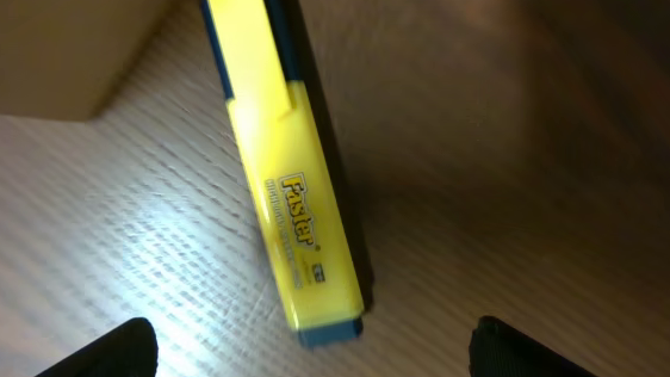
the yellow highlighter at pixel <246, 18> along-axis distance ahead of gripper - 5cm
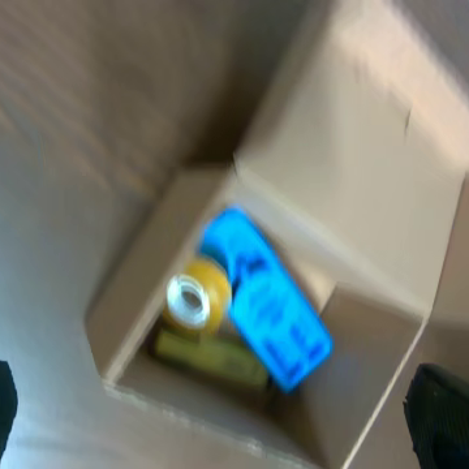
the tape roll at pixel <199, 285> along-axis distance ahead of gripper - 18cm
